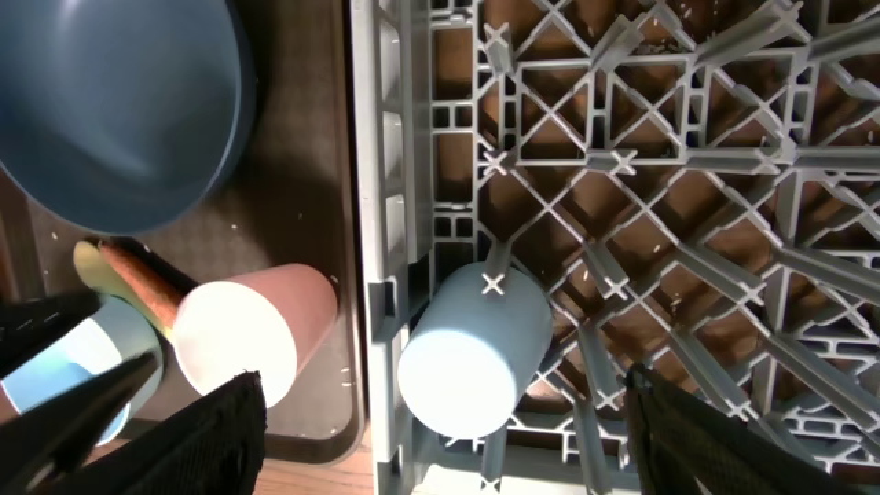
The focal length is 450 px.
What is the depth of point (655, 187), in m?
0.258
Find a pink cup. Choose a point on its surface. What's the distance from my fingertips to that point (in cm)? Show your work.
Where the fingertips would meet: at (434, 409), depth ≈ 9.5 cm
Pink cup: at (255, 321), depth ≈ 23.8 cm
Forward = object depth - fingertip depth = 23.8 - 9.5 = 14.3 cm
Right of the fingertips ≈ -9.7 cm
Down from the fingertips ≈ 0.6 cm
Total distance = sqrt(forward^2 + right^2 + down^2) = sqrt(14.3^2 + (-9.7)^2 + 0.6^2) = 17.3 cm
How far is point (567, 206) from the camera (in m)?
0.274
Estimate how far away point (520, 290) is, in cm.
24.2
